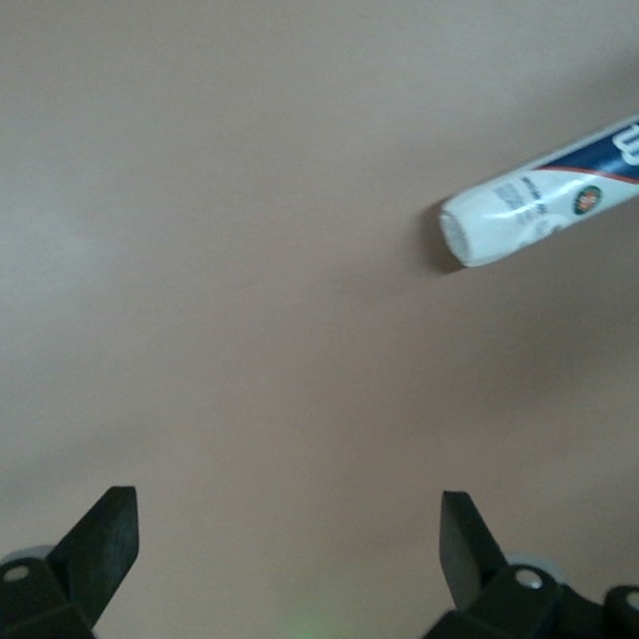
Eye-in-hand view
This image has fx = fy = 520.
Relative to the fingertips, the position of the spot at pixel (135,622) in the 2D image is lower.
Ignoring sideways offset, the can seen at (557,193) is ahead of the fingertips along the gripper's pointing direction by 32.5cm.
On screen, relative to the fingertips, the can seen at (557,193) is higher.
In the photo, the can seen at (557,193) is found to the right of the gripper.
